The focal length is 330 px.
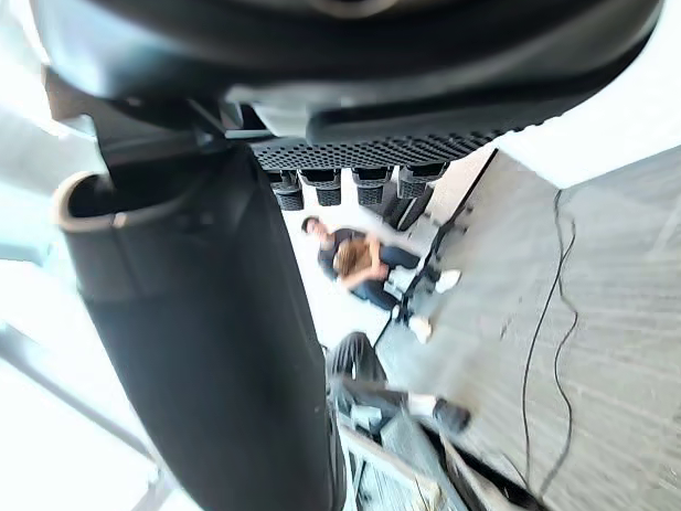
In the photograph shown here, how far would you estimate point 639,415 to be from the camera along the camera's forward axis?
2.678 feet

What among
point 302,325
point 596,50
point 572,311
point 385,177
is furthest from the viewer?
point 572,311

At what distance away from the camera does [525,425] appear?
3.671ft

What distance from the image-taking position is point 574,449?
3.002 ft

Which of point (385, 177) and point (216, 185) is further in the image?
point (385, 177)

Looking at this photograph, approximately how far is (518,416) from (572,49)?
4.663 feet

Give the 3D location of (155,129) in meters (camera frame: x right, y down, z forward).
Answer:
(-0.030, -0.020, 0.055)

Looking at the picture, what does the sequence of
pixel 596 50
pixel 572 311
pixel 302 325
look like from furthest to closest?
pixel 572 311 > pixel 302 325 > pixel 596 50

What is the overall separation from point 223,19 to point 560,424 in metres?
1.301

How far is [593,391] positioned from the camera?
0.967 meters

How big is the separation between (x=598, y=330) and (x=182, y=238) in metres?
1.369

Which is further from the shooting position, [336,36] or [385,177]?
[385,177]

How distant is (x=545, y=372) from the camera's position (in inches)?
46.70

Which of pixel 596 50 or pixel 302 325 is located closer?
pixel 596 50

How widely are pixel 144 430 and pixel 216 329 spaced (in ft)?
0.078

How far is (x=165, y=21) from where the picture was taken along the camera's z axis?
0.040 meters

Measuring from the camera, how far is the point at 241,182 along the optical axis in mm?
57

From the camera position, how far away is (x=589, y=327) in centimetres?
112.2

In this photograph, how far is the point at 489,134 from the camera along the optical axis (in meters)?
0.063

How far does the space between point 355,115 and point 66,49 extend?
1.57 inches

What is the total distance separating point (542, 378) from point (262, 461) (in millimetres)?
1400

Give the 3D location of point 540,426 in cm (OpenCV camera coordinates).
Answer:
(64.9, 55.6, 106.6)

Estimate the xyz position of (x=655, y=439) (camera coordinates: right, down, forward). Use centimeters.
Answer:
(74.2, 43.5, 75.4)
